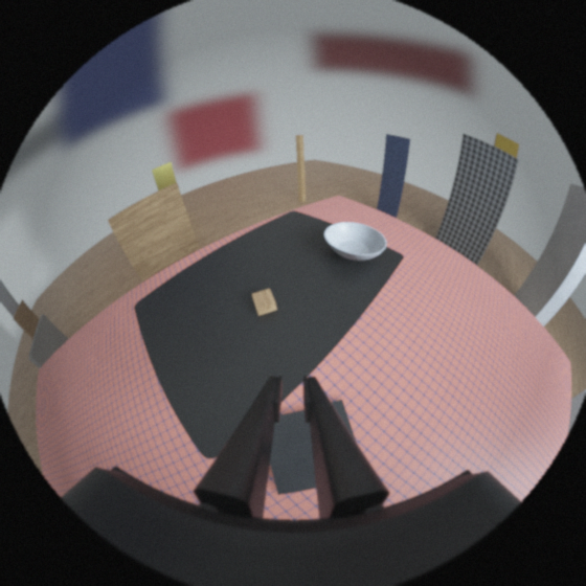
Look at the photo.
distance camera the block near [264, 301]
Tell me briefly.

I'd estimate 282 millimeters.

Distance to the bowl near [355, 241] exceeds distance to point [296, 334] by how much? Tell me briefly.

My estimate is 145 millimeters.

Is the distance from the camera to the tile near [296, 451] smaller than the distance from the camera to point [224, 224]? Answer yes or no.

yes

Any idea how far the tile near [296, 451] is from the bowl near [355, 241]? Tell me briefly.

Best guess: 403 millimeters.

Tell me the distance between the camera and point [99, 356]. Tell me briefly.

I'd say 228 millimeters.

What's the camera's distance to point [387, 408]? Tell me briefly.

Estimated at 181 millimeters.

Guess how far point [161, 218] is from the lens. Tell me briefly.

Around 1258 millimeters.

